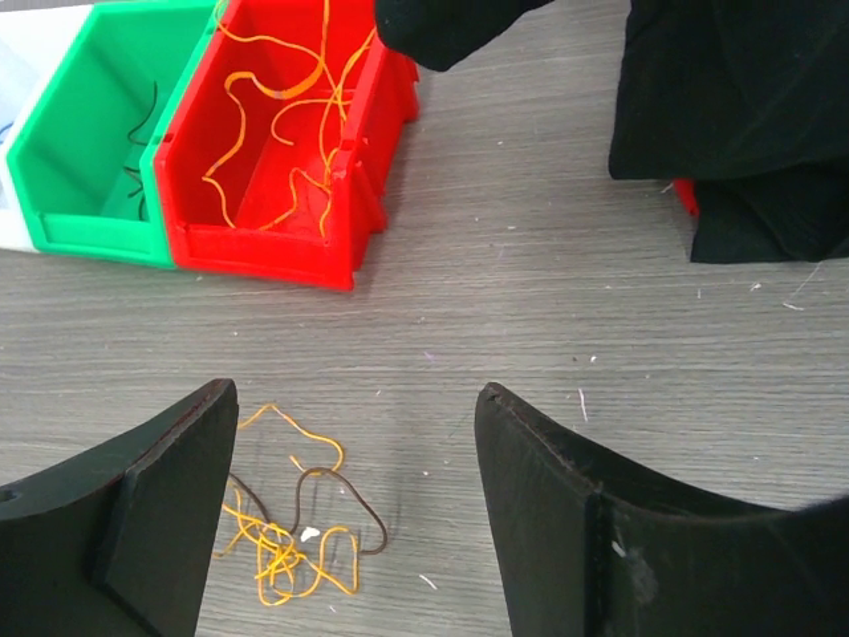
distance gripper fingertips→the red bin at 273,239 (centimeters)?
Approx. 19.3 centimeters
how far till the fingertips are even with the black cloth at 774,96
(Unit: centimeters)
Approx. 6.9 centimeters
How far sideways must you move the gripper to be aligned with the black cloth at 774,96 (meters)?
Right 0.118 meters
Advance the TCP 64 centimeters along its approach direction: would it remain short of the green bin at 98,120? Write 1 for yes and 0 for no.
0
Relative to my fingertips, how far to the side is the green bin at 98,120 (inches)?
Left 7.7 inches
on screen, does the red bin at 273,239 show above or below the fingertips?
Above
